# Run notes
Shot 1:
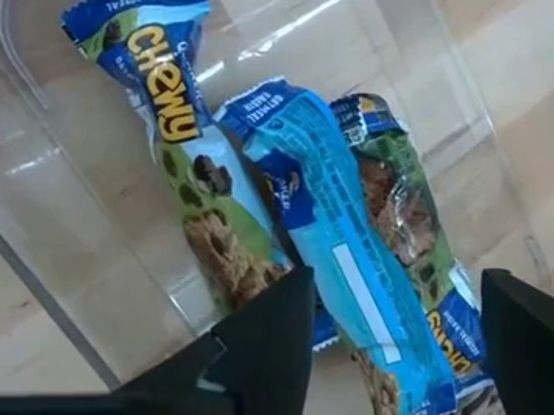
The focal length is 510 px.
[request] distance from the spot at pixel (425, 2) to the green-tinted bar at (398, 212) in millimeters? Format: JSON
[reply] {"answer_mm": 89}
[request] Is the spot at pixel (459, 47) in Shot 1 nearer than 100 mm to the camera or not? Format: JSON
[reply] {"answer": false}
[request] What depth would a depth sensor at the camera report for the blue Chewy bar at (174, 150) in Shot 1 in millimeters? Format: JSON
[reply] {"answer_mm": 151}
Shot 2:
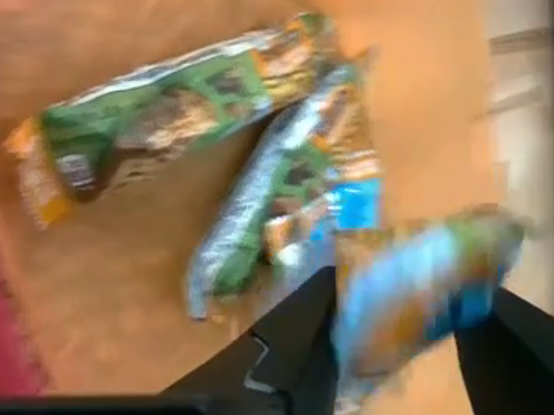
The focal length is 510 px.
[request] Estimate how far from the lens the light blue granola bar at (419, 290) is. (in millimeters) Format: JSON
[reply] {"answer_mm": 81}
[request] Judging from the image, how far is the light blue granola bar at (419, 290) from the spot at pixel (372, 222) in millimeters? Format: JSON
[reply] {"answer_mm": 154}
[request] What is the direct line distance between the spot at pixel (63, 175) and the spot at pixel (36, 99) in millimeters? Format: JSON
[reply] {"answer_mm": 30}
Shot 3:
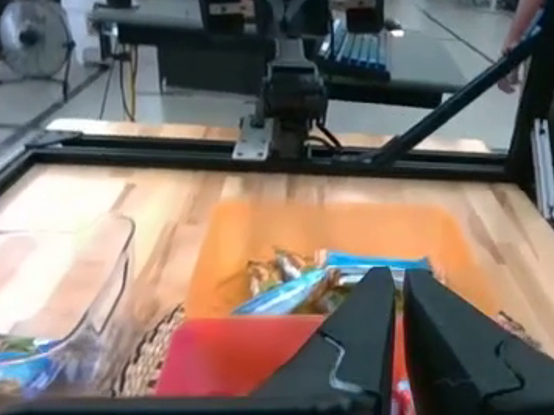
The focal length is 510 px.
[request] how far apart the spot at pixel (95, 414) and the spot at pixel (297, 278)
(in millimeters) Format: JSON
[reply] {"answer_mm": 425}
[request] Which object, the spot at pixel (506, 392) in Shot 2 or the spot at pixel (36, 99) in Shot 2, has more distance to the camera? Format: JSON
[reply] {"answer": "spot at pixel (36, 99) in Shot 2"}
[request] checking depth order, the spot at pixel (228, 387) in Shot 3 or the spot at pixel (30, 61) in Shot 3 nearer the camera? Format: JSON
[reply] {"answer": "spot at pixel (228, 387) in Shot 3"}
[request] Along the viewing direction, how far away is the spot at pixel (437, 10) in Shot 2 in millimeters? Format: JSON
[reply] {"answer_mm": 284}
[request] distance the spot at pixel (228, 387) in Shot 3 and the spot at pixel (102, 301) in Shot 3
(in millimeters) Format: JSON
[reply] {"answer_mm": 178}
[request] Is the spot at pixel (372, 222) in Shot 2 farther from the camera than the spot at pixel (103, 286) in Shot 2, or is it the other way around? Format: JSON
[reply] {"answer": "spot at pixel (372, 222) in Shot 2"}
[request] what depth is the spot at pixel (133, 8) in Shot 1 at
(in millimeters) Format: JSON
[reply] {"answer_mm": 146}
